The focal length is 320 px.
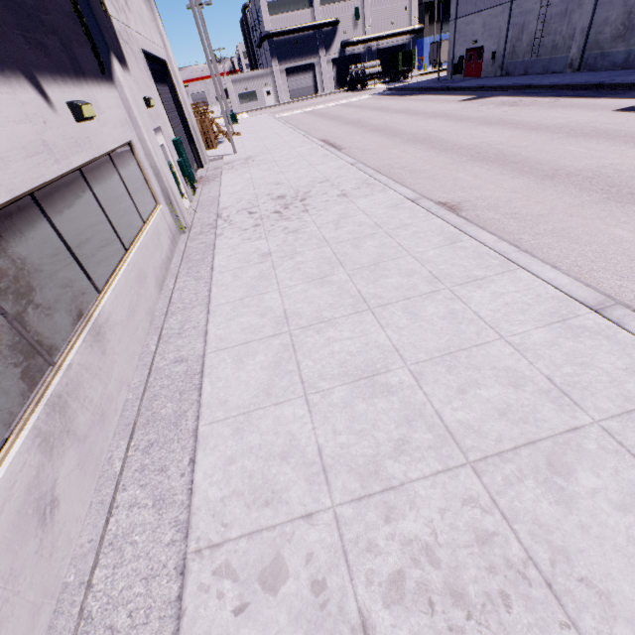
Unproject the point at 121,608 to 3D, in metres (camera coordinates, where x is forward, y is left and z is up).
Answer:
(2.51, 1.55, -2.30)

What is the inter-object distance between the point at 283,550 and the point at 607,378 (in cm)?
352

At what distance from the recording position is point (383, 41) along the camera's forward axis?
52.9 meters

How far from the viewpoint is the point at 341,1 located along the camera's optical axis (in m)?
49.0

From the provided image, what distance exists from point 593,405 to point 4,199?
6.06 meters

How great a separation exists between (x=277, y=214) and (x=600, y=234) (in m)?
7.14

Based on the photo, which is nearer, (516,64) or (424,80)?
(516,64)

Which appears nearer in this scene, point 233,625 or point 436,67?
point 233,625

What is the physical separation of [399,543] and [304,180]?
11171mm

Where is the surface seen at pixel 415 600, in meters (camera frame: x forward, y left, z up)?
(2.15, -0.66, -1.92)

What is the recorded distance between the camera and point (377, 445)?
10.0 feet

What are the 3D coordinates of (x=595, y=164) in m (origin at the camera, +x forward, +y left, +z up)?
(8.63, -7.57, 4.17)

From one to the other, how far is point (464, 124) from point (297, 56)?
163ft

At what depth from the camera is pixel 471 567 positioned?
7.36 feet

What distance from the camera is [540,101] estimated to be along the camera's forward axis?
17.2 m

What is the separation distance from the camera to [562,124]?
12.6m

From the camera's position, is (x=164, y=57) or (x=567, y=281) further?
(x=164, y=57)

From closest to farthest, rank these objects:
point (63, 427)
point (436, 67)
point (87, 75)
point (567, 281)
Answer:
point (63, 427)
point (567, 281)
point (87, 75)
point (436, 67)

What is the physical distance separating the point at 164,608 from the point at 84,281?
12.5ft

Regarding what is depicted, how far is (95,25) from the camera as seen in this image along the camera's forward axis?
21.1ft

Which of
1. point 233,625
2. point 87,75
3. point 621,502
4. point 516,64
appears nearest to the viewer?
point 233,625

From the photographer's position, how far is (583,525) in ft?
7.63

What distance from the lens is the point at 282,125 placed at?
26281 mm
